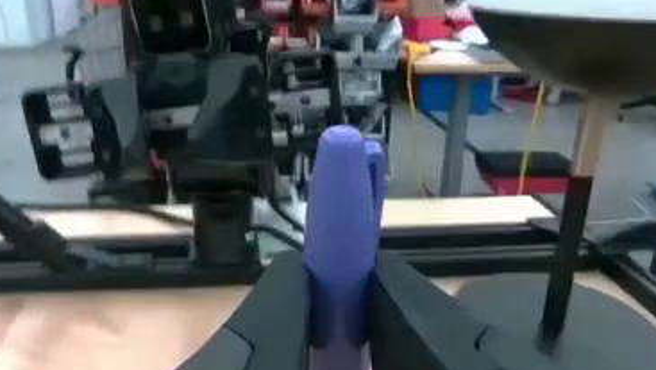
Between the point at [413, 154] and the point at [90, 109], the one that lies farther from the camera is the point at [413, 154].
Judging by eye, the point at [512, 133] is 355.3 centimeters from the camera.
The distance between the camera and the point at [581, 70] comes out to 34.2 centimeters.
The vector from the point at [152, 100] to the point at [102, 279] has a length of 23.9 centimeters.
Depth-wise, of the point at [102, 279] and the point at [152, 100], the nearer is the point at [152, 100].
The point at [413, 154] and the point at [581, 70] sit about 276.9 centimeters from each other.
